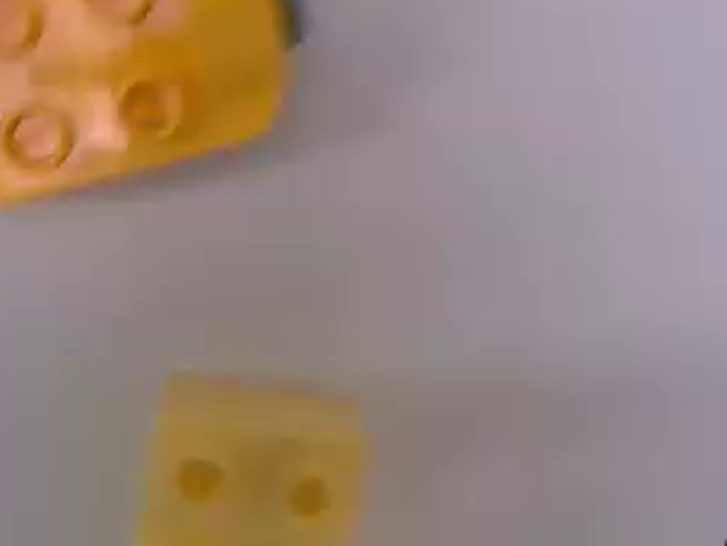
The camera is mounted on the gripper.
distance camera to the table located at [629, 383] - 16.8 cm
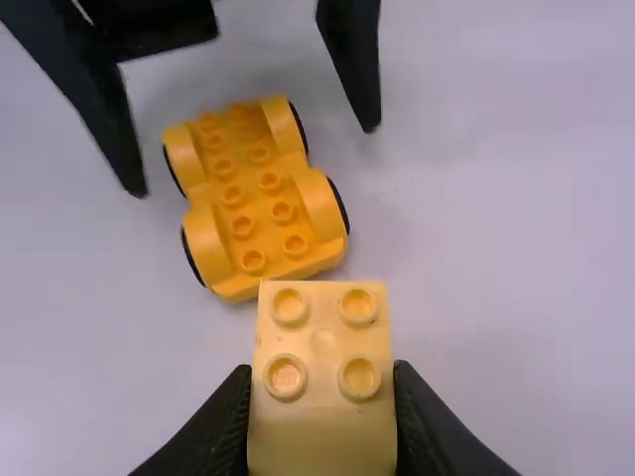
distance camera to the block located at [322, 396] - 8.6 cm
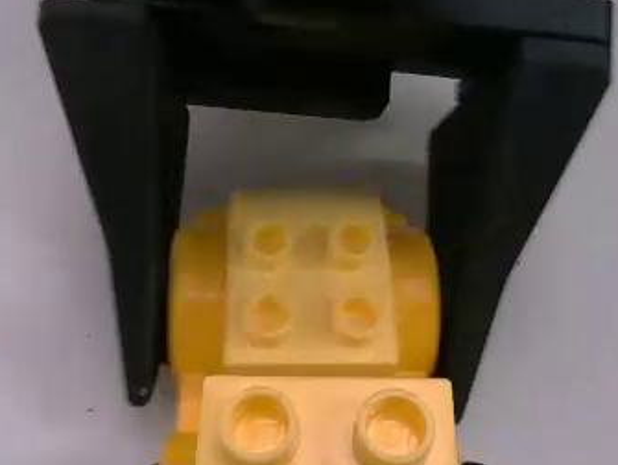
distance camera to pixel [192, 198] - 19.5 cm
